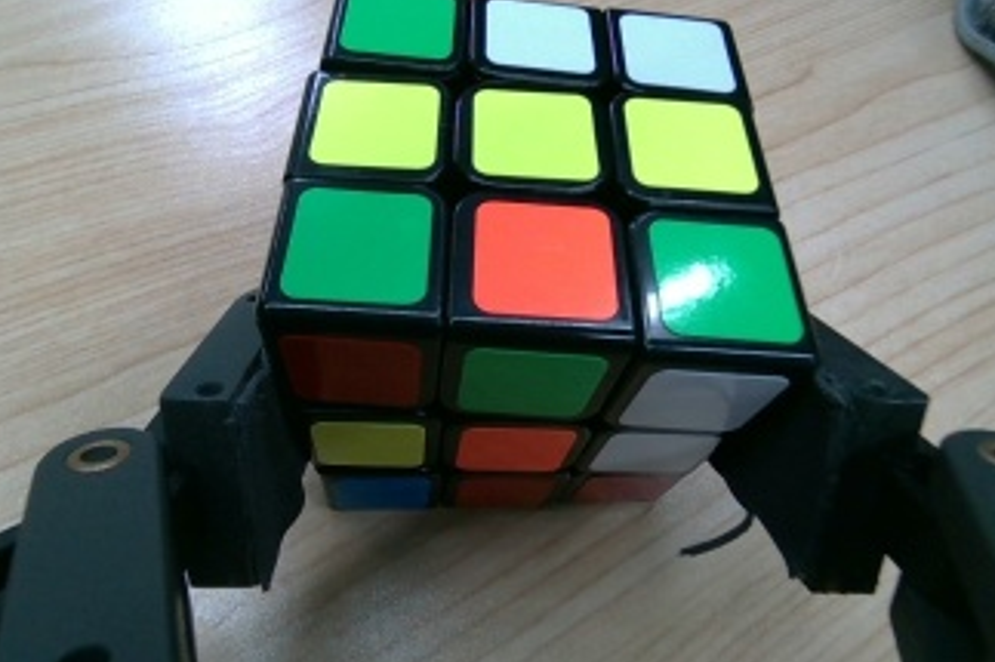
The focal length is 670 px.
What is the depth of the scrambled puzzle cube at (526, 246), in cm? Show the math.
True size ≈ 5.4 cm
Edges: (272, 246), (787, 246)
Size in pixels = 787 − 272 = 515 px
Distance from the camera = focal length × true size / size in pixels = 670 × 5.4 / 515 = 7.0 cm
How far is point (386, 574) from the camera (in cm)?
10.6
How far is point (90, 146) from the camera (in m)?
0.152
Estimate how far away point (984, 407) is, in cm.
12.6
